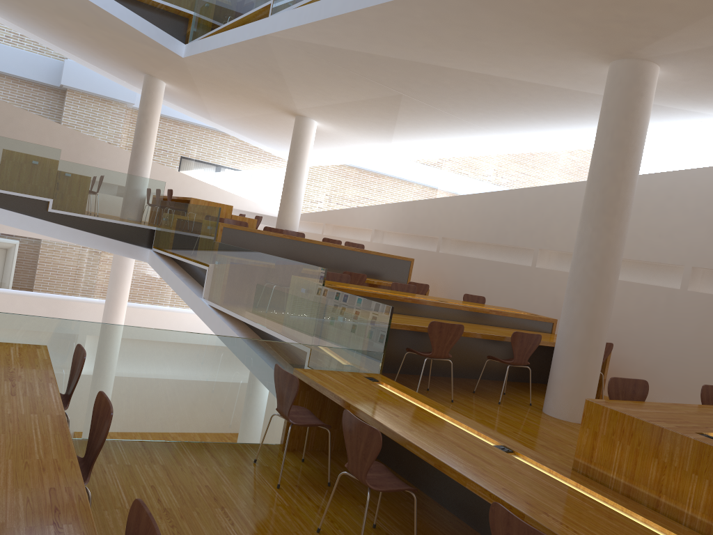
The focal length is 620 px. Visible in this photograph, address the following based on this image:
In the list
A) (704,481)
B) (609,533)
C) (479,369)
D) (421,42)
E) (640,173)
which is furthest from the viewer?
(640,173)

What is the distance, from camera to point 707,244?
6.53 meters

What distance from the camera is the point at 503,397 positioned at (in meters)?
6.08

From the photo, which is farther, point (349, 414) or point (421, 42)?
point (421, 42)

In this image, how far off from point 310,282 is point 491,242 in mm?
4245

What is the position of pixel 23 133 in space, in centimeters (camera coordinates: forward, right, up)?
(1299, -701, 282)

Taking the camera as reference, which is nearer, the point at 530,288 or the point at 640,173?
the point at 640,173

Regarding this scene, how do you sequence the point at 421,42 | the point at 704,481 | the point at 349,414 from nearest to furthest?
the point at 704,481, the point at 349,414, the point at 421,42

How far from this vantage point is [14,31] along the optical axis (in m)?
12.9

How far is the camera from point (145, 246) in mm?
10428

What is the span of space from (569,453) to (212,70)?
8.47 meters

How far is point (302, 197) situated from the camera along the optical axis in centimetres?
1176

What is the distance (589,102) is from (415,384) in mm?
3837

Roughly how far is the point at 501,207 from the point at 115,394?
6683 mm

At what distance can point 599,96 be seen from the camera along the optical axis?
6802 millimetres

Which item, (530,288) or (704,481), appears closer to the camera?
(704,481)

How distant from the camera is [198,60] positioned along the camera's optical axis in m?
9.95

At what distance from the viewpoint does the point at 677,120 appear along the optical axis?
6.91 meters

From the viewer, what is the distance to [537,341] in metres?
5.87

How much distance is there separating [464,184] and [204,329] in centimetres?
812

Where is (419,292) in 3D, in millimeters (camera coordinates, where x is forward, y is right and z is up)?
(9048, 923, -362)

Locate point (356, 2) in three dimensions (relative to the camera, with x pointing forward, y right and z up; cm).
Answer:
(587, 0, 252)

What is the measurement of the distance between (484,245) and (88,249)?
9208 mm
